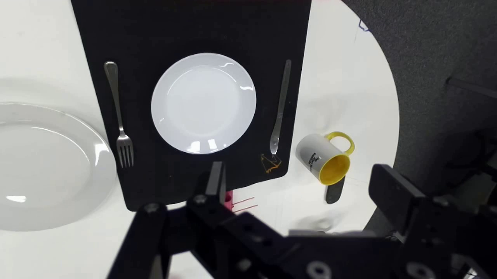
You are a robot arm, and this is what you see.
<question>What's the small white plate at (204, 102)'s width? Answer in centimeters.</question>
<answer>19.0</answer>
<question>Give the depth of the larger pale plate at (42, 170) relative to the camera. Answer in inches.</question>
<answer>17.0</answer>
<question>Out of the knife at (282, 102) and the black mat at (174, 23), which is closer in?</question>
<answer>black mat</answer>
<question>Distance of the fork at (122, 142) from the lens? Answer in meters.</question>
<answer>0.461</answer>
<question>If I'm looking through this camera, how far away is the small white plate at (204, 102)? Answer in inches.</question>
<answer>18.9</answer>
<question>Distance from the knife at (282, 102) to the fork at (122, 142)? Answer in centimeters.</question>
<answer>31.4</answer>
